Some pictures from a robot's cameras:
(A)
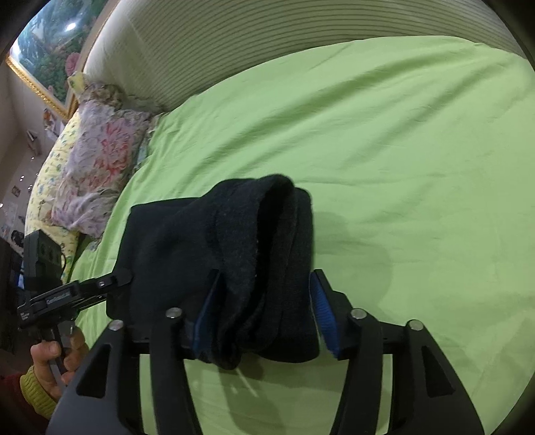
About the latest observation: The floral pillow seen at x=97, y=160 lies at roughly 15 inches from the camera.
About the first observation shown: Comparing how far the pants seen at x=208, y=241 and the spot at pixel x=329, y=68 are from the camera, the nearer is the pants seen at x=208, y=241.
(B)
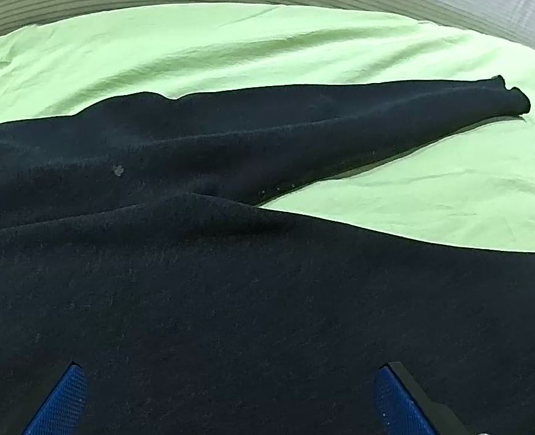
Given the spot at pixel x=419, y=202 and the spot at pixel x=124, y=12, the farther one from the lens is the spot at pixel x=124, y=12.
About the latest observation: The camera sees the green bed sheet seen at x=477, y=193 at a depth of 12 inches.
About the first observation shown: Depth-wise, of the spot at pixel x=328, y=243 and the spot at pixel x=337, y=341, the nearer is the spot at pixel x=337, y=341.
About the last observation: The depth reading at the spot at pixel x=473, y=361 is 8 inches.
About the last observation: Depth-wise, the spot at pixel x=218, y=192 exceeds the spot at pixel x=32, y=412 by 7 inches.
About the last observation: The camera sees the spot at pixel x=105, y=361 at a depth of 7 inches.
